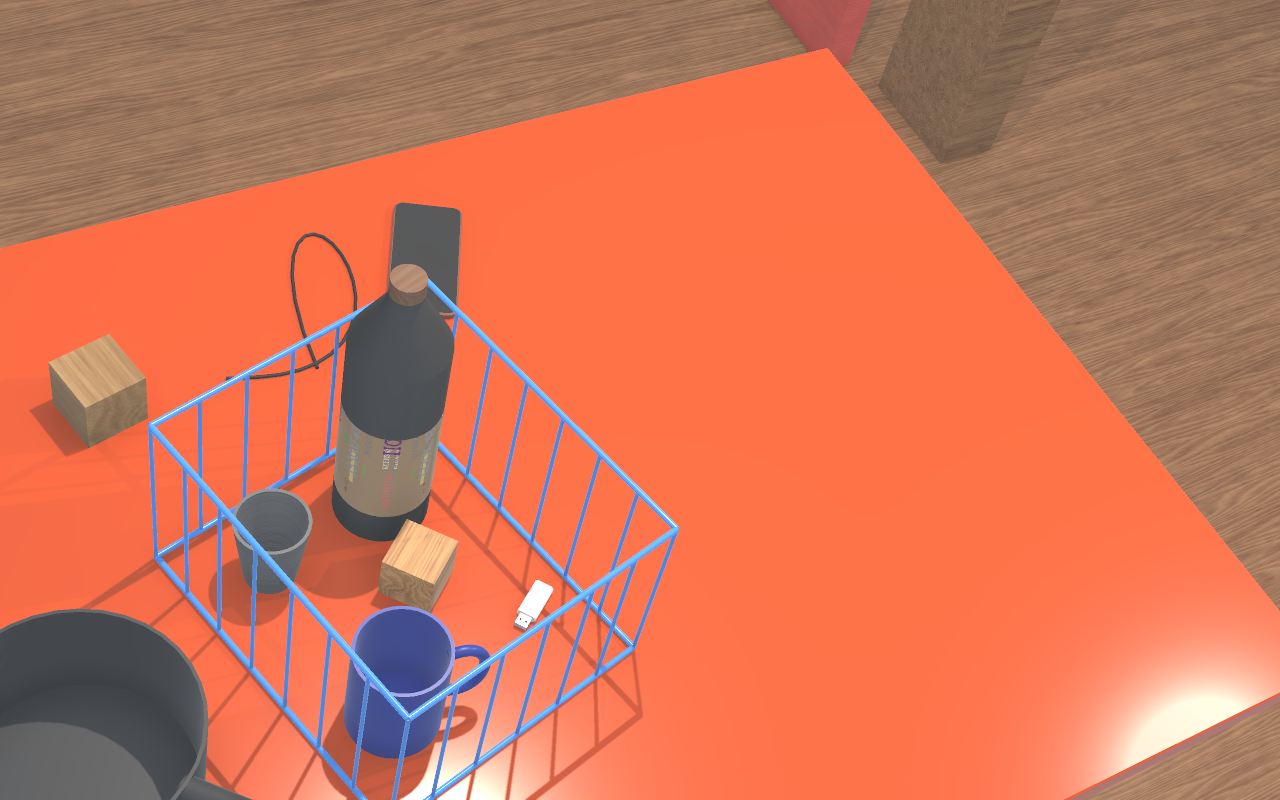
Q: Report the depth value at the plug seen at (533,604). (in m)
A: 1.59 m
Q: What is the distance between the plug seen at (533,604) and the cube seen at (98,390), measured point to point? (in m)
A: 0.43 m
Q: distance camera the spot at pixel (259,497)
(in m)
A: 1.52 m
